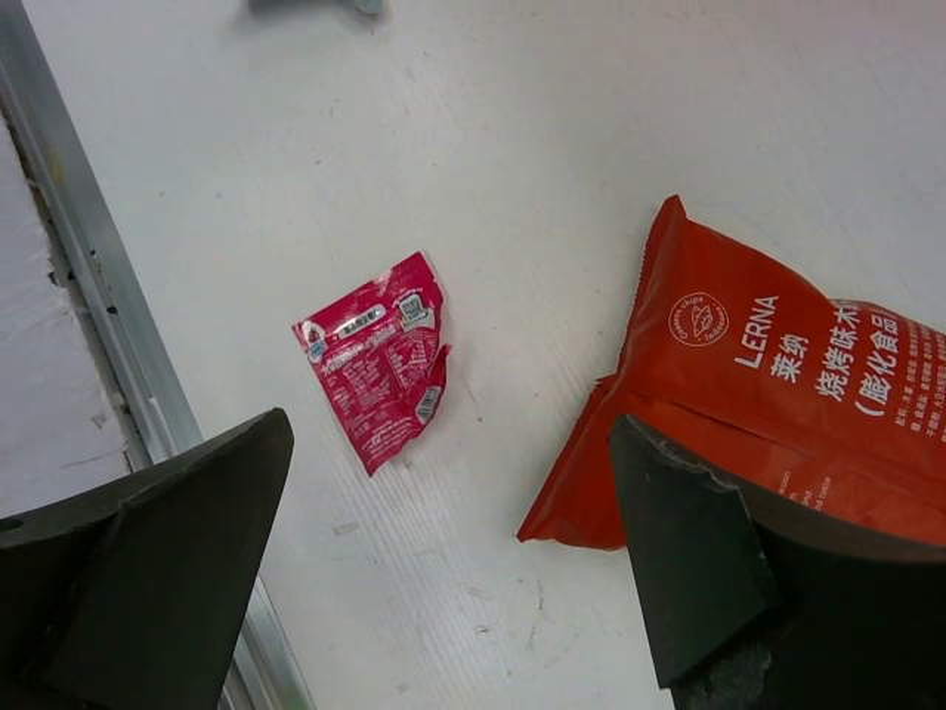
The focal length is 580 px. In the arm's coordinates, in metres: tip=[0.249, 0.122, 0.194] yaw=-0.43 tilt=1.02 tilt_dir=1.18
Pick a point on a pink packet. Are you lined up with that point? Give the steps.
Pink packet: at (373, 348)
Spot straight below the gripper: (485, 435)
Offset right in the image ~ -0.065 m
Offset up in the image ~ 0.050 m
Image right, in the arm's axes = (cos(yaw), sin(yaw)) = (cos(-0.43), sin(-0.43)) = (0.909, -0.417)
Image up, in the arm's axes = (-sin(yaw), cos(yaw)) = (0.417, 0.909)
Move = offset right * image right + offset up * image up = -0.065 * (0.909, -0.417) + 0.050 * (0.417, 0.909) = (-0.038, 0.073) m
Goal = tip + move = (0.249, 0.122) + (-0.038, 0.073) = (0.211, 0.195) m
Length of the move = sqrt((-0.038)**2 + 0.073**2) = 0.082 m
Lined up (within 0.02 m)? 0.082 >= 0.02, so no
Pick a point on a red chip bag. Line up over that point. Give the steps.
Red chip bag: at (806, 392)
Spot straight below the gripper: (485, 435)
Offset right in the image ~ 0.135 m
Offset up in the image ~ 0.017 m
Image right, in the arm's axes = (cos(yaw), sin(yaw)) = (cos(-0.43), sin(-0.43)) = (0.909, -0.417)
Image up, in the arm's axes = (-sin(yaw), cos(yaw)) = (0.417, 0.909)
Move = offset right * image right + offset up * image up = 0.135 * (0.909, -0.417) + 0.017 * (0.417, 0.909) = (0.130, -0.041) m
Goal = tip + move = (0.249, 0.122) + (0.130, -0.041) = (0.379, 0.081) m
Length of the move = sqrt(0.130**2 + (-0.041)**2) = 0.136 m
Lined up already (within 0.02 m)? 0.136 >= 0.02, so no
